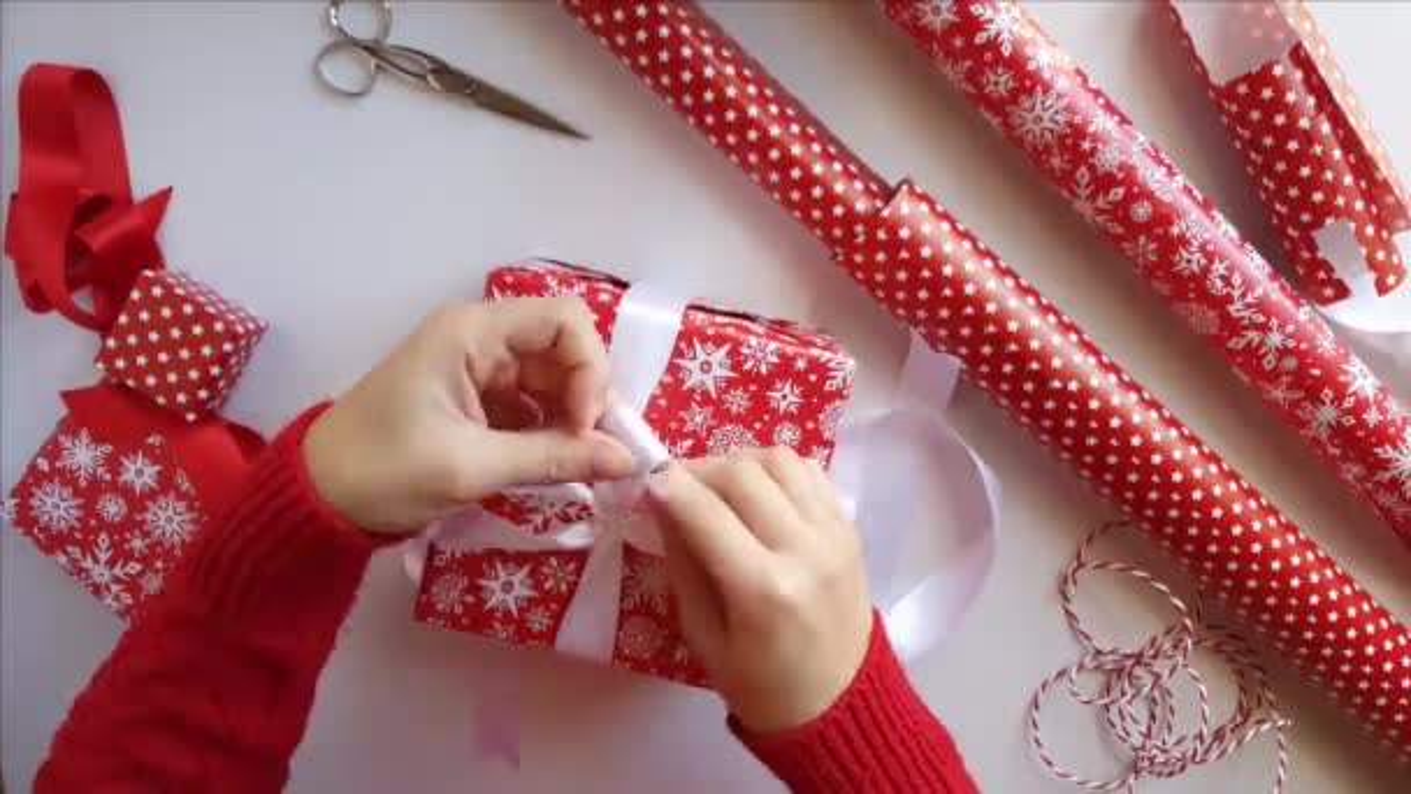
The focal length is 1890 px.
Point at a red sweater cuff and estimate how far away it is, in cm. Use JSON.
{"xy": [277, 549], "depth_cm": 85.3}
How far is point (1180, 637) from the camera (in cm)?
101.3
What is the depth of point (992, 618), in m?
1.018
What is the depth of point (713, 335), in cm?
90.3
